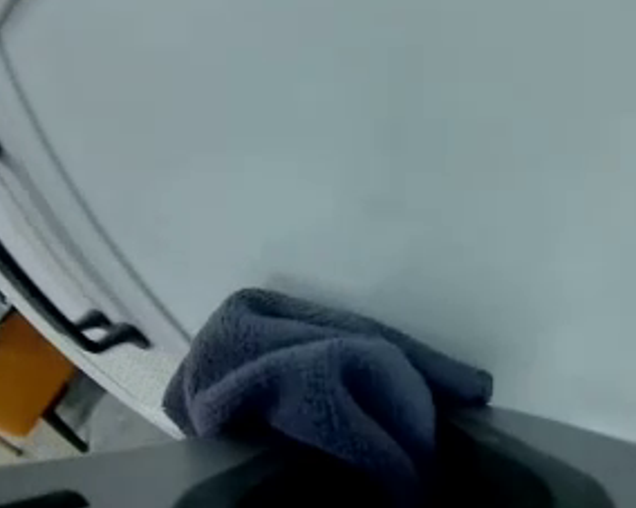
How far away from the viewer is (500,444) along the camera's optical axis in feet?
0.223

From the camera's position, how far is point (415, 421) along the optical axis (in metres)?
0.087

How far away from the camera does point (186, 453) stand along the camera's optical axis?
7.9 cm

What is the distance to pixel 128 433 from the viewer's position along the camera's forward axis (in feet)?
2.461

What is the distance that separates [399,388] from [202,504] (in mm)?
55

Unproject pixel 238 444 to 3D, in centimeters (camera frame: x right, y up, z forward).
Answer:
(-2.2, -4.9, 8.4)

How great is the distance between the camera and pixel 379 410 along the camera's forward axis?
0.088 meters

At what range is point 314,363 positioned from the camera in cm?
8.7

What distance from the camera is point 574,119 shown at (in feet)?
0.164

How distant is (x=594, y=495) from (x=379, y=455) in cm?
5.2

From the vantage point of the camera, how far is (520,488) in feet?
0.192

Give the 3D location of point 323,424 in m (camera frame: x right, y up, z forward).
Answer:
(0.000, -0.042, 0.081)

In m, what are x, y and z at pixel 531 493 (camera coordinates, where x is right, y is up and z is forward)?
(0.042, -0.053, 0.055)

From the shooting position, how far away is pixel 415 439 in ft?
0.284
